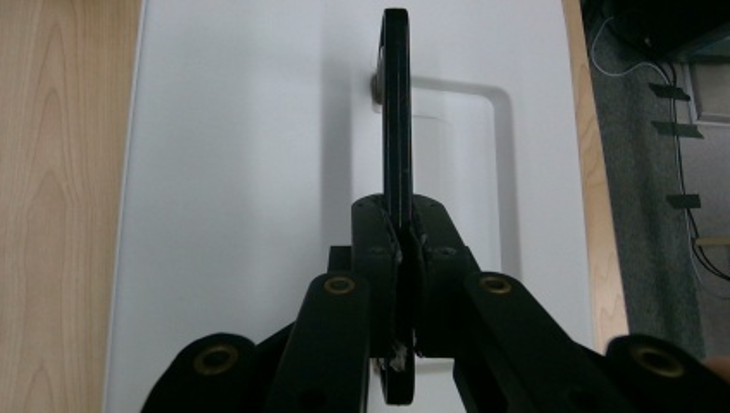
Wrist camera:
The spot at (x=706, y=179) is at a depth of 1253 millimeters.
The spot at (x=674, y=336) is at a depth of 1131 millimeters.
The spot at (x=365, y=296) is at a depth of 69 millimeters.
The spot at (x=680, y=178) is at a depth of 1226 millimeters.
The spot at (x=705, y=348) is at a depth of 1152 millimeters.
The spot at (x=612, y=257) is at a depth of 358 millimeters.
